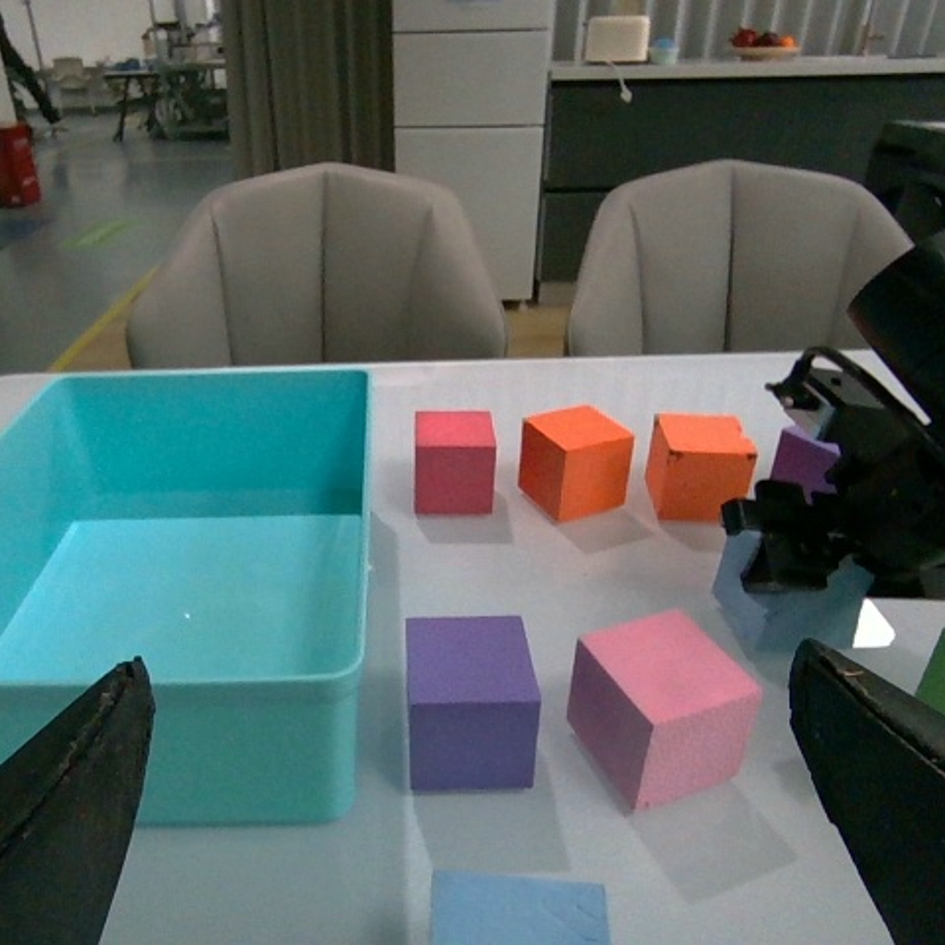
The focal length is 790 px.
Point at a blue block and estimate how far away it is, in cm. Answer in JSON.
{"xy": [477, 906], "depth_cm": 26.7}
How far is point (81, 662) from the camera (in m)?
0.468
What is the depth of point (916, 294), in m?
0.327
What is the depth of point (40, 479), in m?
0.548
